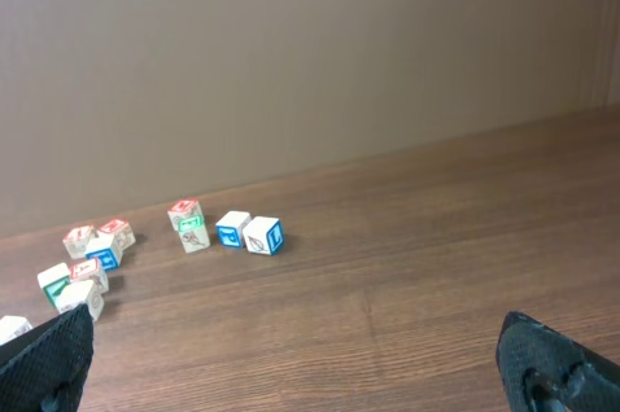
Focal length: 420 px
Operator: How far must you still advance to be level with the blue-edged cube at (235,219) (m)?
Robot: about 0.351 m
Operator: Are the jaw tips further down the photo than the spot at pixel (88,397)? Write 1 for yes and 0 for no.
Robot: 0
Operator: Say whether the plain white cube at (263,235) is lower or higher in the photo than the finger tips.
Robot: higher
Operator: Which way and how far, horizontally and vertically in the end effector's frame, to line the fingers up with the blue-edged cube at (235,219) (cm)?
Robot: left: 7.2 cm and down: 17.6 cm
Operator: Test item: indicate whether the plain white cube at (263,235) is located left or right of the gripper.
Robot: left
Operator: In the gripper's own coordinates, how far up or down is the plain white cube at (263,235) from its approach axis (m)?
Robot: down: 0.171 m
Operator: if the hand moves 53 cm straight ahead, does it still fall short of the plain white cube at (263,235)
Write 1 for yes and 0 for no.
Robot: 0
